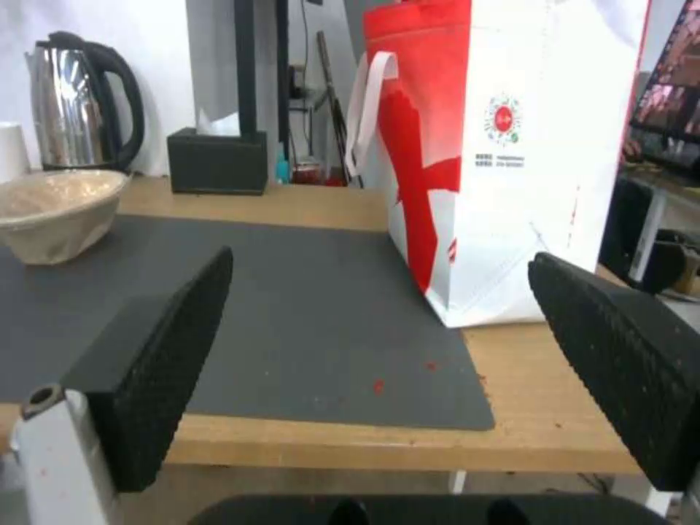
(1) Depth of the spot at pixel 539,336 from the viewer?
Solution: 43.6 cm
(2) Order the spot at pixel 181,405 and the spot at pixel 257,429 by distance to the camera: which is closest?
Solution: The spot at pixel 181,405
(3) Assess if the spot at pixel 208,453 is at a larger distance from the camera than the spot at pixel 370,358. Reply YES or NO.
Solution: NO
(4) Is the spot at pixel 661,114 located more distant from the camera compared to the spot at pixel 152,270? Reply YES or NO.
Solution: YES
